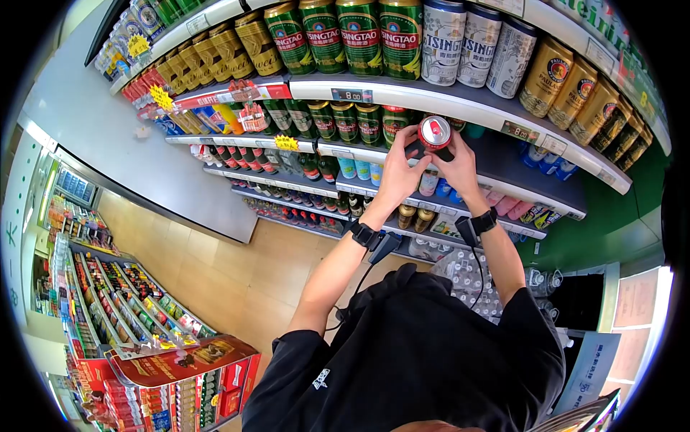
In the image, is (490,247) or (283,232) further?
(283,232)

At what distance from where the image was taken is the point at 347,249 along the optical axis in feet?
1.32

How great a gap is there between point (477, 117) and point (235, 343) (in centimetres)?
194.6

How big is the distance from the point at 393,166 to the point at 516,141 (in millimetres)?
452

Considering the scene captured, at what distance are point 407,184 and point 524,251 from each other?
1081mm

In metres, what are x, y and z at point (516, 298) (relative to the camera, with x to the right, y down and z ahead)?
(0.320, 0.151, 0.290)

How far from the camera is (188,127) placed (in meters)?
0.69

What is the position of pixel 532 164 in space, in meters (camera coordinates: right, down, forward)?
(0.537, -0.142, 0.439)

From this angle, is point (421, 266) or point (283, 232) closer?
point (421, 266)

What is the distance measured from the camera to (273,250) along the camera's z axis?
181.6 cm

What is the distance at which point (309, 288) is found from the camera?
0.40 meters

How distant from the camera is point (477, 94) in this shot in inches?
11.87

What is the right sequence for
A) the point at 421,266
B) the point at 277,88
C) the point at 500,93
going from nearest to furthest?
1. the point at 500,93
2. the point at 277,88
3. the point at 421,266

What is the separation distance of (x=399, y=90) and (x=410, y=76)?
3.3 centimetres

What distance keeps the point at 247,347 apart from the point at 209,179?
1289 mm

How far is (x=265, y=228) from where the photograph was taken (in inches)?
74.80

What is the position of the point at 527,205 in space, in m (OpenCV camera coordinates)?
(0.618, -0.034, 0.544)

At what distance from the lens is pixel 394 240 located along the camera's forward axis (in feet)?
1.34

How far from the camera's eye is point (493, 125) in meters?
0.30

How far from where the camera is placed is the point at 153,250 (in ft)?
6.50

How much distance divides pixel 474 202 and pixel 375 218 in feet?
0.71

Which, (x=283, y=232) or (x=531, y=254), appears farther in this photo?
(x=283, y=232)

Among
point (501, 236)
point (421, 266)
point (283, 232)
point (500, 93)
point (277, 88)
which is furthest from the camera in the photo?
point (283, 232)
